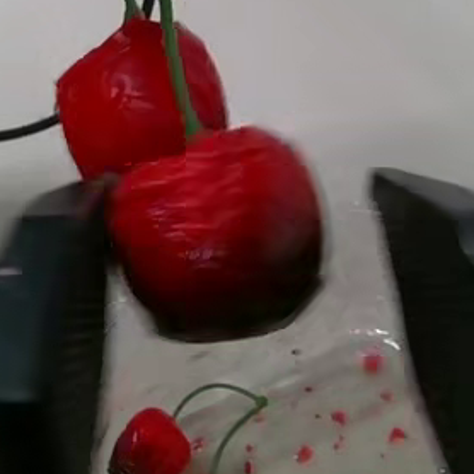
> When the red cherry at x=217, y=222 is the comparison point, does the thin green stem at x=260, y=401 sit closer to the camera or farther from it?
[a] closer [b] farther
b
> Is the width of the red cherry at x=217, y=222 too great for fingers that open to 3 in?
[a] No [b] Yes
a
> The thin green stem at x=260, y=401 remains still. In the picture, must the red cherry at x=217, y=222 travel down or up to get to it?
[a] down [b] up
a
